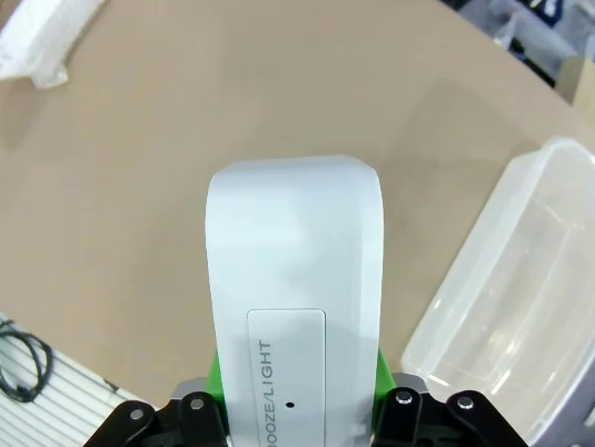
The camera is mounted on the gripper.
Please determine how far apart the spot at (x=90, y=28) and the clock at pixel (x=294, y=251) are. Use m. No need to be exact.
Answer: 0.44 m.
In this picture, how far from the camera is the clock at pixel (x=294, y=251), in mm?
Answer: 96 mm.
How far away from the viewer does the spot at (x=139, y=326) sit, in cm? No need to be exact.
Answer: 43 cm.
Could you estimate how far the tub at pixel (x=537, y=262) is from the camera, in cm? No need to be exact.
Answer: 46 cm.
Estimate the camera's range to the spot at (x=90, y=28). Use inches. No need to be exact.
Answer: 15 in.
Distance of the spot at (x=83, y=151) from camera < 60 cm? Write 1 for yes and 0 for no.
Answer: 1
